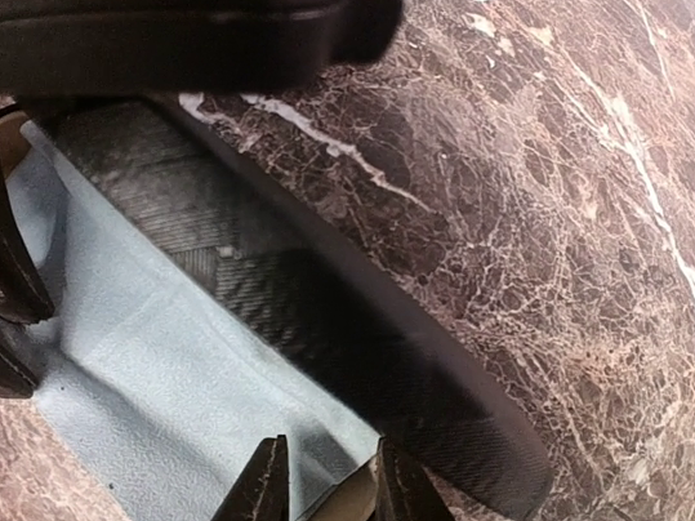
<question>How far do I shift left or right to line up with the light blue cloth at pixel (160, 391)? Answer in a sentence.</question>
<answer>The sideways correction needed to align the end effector with the light blue cloth is 4.7 cm left.</answer>
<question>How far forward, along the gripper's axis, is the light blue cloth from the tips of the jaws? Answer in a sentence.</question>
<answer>Along the gripper's pointing direction, the light blue cloth lies ahead of the fingertips by 1.7 cm.</answer>
